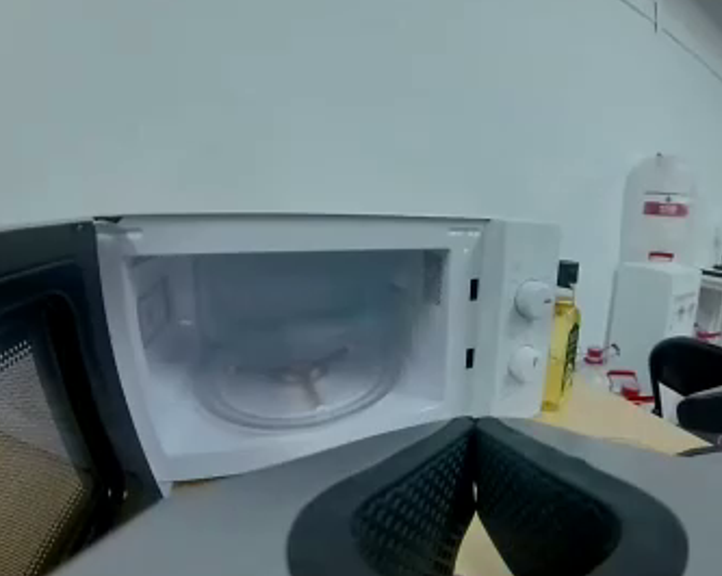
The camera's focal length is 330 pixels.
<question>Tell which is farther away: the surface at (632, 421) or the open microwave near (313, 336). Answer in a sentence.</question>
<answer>Out of the surface at (632, 421) and the open microwave near (313, 336), the one further from the camera is the open microwave near (313, 336).</answer>
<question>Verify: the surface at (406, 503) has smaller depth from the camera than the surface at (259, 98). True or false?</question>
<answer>True</answer>
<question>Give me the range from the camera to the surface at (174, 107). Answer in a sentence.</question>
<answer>Looking through the camera, the surface at (174, 107) is about 76.0 cm away.</answer>
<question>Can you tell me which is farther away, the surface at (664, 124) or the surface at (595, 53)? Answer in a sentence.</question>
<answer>Comparing the surface at (664, 124) with the surface at (595, 53), the object at greater depth is the surface at (664, 124).</answer>
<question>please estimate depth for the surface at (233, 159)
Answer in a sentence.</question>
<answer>The z-distance from the camera to the surface at (233, 159) is 81.9 cm.</answer>
